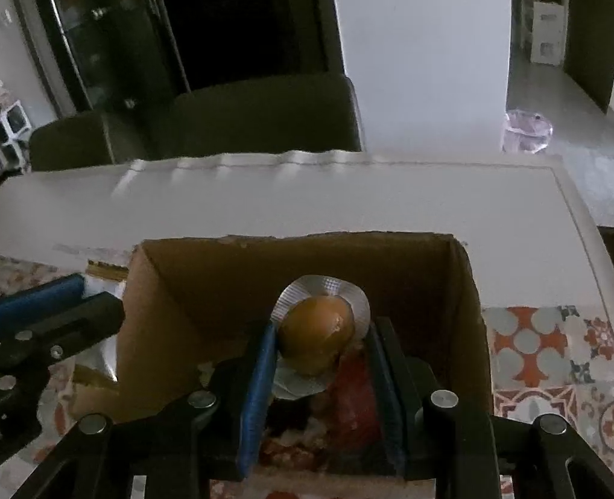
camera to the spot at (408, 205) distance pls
46.7 centimetres
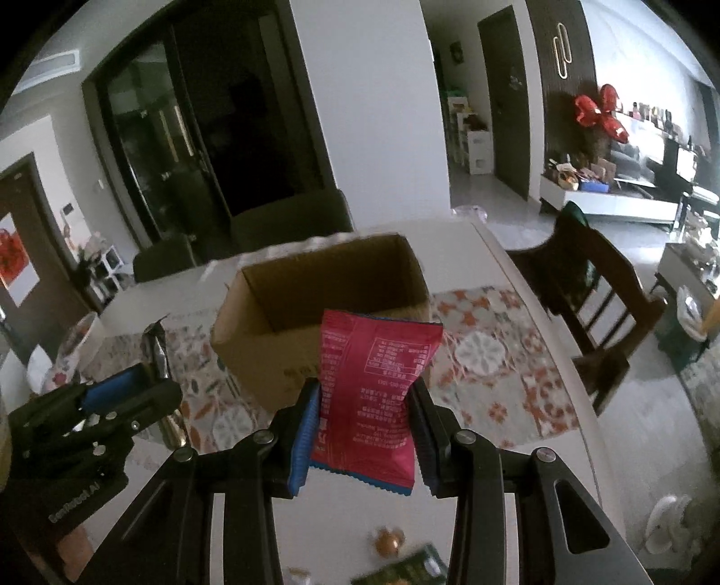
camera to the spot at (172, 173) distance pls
130.9 centimetres
